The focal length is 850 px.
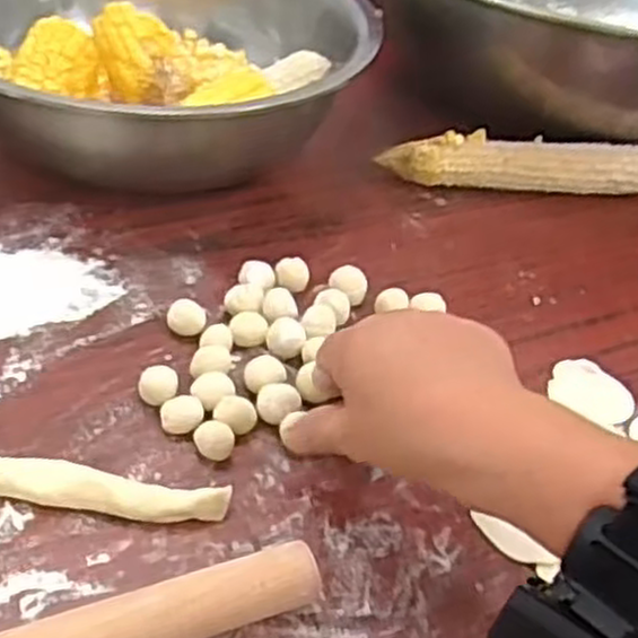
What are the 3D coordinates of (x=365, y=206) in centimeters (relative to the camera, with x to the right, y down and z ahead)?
(3.3, -8.0, 64.5)

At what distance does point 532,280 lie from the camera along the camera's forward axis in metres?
0.592

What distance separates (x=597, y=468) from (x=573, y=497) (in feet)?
0.043

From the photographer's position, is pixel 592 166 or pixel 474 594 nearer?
pixel 474 594

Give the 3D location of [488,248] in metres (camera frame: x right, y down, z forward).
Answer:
(0.119, -0.047, 0.616)

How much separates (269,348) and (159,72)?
235mm

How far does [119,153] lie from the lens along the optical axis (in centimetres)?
58.3

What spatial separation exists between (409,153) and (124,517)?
0.381 m

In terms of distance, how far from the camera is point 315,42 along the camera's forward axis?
0.686m

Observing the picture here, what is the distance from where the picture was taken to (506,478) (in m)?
0.304

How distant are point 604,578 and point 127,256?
0.376 metres

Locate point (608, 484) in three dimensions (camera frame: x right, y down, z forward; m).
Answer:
(0.097, 0.057, 0.285)

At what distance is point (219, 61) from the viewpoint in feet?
2.489

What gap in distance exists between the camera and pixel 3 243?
55.2 cm

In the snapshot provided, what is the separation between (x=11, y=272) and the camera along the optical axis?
52.8cm

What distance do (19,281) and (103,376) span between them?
0.323 feet

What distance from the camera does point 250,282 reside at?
1.727 ft

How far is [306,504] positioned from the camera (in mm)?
415

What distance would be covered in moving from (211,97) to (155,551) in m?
0.339
